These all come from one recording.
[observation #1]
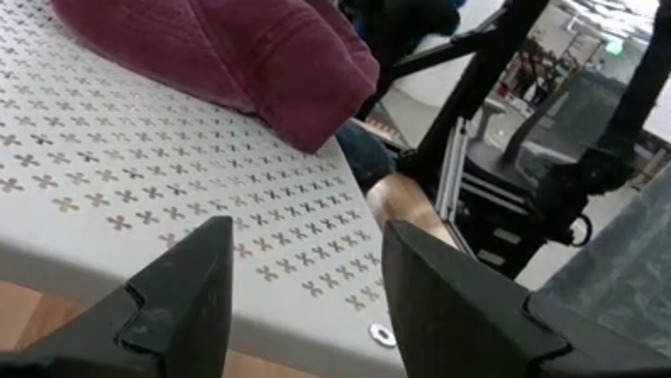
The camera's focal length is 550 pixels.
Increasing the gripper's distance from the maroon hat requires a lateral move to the right.
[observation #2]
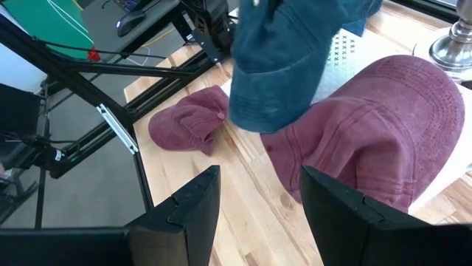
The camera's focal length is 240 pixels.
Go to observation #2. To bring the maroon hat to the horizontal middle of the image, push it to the left.
